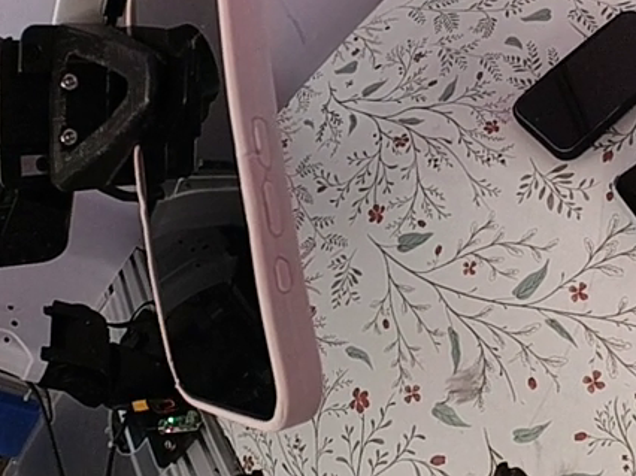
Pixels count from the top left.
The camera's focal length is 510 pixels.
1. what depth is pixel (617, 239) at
The depth of pixel (617, 239) is 30.4 cm.
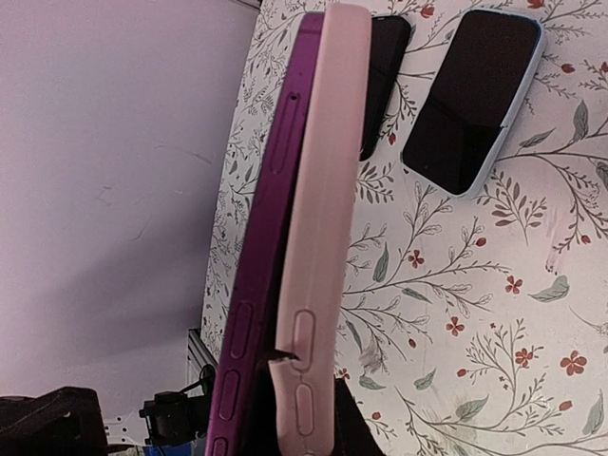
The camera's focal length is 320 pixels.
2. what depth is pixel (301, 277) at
The depth of pixel (301, 277) is 6.0 cm.
